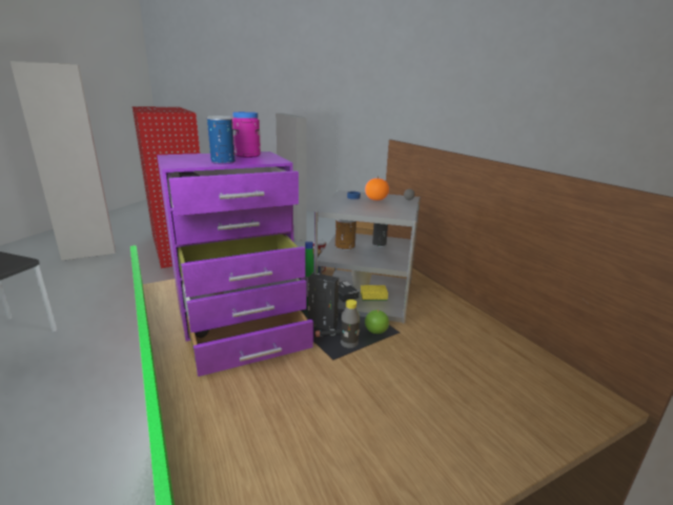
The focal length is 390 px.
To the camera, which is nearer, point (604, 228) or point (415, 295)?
point (604, 228)

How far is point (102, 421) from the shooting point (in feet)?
5.773

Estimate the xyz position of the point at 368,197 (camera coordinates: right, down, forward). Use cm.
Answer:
(11.3, -19.4, 138.8)

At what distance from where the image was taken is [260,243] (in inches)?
50.98

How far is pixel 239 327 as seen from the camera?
1249 millimetres

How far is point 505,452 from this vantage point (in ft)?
2.805

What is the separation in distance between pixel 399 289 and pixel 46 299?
209.0 centimetres

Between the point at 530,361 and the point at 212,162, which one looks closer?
the point at 212,162

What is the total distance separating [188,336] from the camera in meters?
1.204

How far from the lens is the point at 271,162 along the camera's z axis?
3.702 ft

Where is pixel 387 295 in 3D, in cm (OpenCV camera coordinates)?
(18.2, 15.2, 141.0)

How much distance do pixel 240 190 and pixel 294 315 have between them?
44.1 centimetres

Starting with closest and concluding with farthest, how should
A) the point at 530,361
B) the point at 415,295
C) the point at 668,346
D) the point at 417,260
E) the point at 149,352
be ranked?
the point at 149,352
the point at 668,346
the point at 530,361
the point at 415,295
the point at 417,260

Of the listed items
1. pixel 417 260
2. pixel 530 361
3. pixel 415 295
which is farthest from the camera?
pixel 417 260

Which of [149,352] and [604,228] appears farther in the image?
[604,228]

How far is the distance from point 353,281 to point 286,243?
1.235 ft

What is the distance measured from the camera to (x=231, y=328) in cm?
124.2

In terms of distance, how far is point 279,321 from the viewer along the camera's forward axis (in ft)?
4.229

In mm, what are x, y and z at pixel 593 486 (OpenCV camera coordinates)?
(765, 696, 1175)

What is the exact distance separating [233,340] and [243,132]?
0.597 meters

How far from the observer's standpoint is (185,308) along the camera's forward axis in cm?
115.6

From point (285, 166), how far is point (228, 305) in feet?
1.430

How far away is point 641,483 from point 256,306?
5.500 feet
